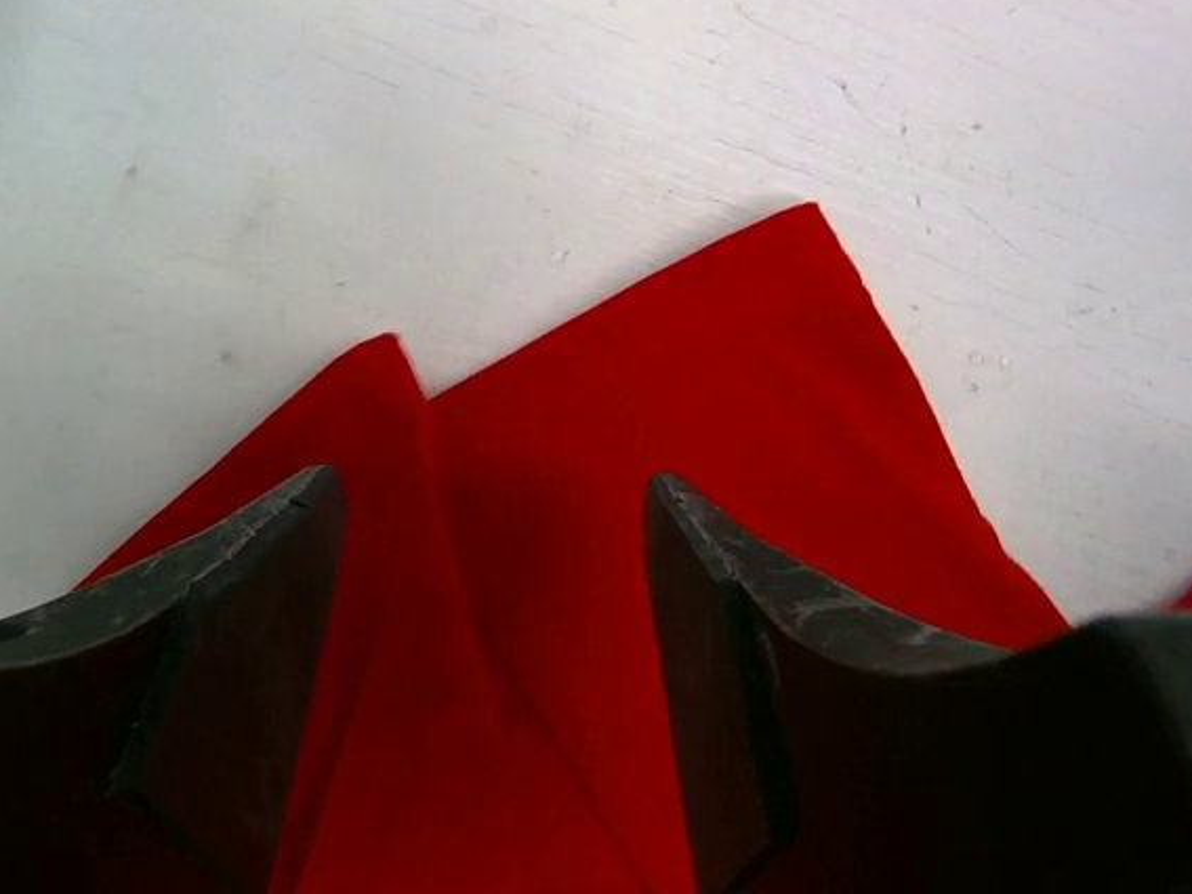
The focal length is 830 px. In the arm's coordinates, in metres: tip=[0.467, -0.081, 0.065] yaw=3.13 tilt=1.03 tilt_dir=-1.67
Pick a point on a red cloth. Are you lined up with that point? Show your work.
Red cloth: at (484, 756)
Spot straight below the gripper: (470, 495)
Gap right in the image ≈ 0.004 m
Gap up in the image ≈ -0.059 m
Image right, in the arm's axes = (cos(yaw), sin(yaw)) = (cos(3.13), sin(3.13)) = (-1.000, 0.012)
Image up, in the arm's axes = (-sin(yaw), cos(yaw)) = (-0.012, -1.000)
Move = gap right · image right + gap up · image up = 0.004 · (-1.000, 0.012) + (-0.059) · (-0.012, -1.000) = (-0.003, 0.059) m
Target = tip + move = (0.467, -0.081) + (-0.003, 0.059) = (0.464, -0.022) m
Length of the move = √((-0.003)² + 0.059²) = 0.059 m
Lined up (within 0.02 m)? 0.059 ≥ 0.02, so no
